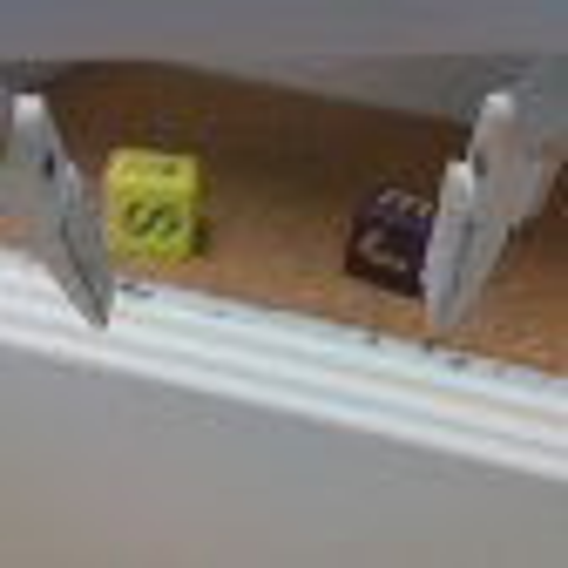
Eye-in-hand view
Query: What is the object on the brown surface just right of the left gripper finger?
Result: A yellow lettered cube
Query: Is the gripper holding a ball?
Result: No, it isn't.
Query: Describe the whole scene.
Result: Two small lettered cubes, one yellow and one dark purple, sit on a brown cork-like surface between two pale gripper fingers. A white ridged edge runs across the picture in front of them, with a plain grey area below. The image is rather blurry.
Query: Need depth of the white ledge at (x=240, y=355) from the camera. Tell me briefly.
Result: I'd say 28.9 centimeters.
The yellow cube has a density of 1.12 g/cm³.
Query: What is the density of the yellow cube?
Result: 1.12 g/cm³
